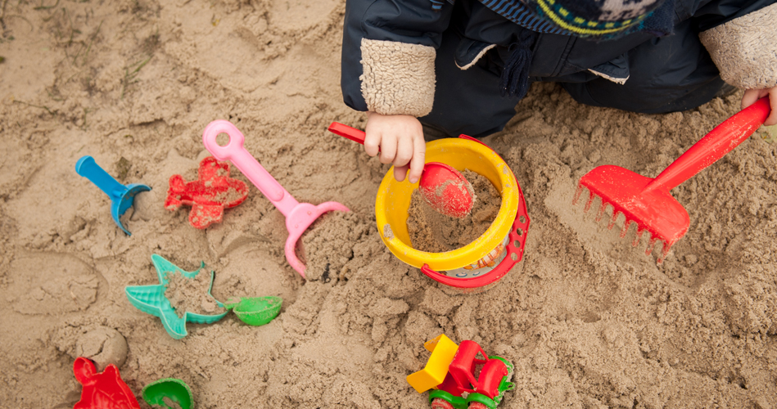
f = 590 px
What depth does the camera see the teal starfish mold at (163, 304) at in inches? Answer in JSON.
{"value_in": 25.7}
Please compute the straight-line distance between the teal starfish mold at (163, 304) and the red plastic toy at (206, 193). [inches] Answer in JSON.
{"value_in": 5.4}
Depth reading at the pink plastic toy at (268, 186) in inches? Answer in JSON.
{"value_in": 26.9}
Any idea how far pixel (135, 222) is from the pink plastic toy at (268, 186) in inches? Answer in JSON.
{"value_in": 7.1}
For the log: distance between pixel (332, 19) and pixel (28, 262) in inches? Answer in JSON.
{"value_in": 19.1}
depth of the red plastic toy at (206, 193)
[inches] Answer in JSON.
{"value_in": 27.8}
